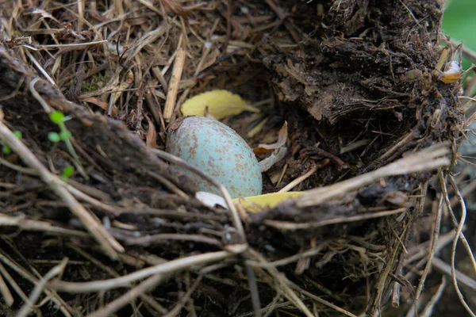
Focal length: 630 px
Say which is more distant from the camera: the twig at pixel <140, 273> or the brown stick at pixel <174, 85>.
The brown stick.
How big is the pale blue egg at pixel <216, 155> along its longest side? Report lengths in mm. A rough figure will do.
28 mm.
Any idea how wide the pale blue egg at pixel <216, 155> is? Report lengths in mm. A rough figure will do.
18 mm.
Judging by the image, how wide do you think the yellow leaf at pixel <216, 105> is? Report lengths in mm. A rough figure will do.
9 mm.
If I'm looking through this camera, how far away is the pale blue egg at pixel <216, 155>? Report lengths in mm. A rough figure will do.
170 mm.
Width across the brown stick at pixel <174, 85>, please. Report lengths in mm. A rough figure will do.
3 mm.
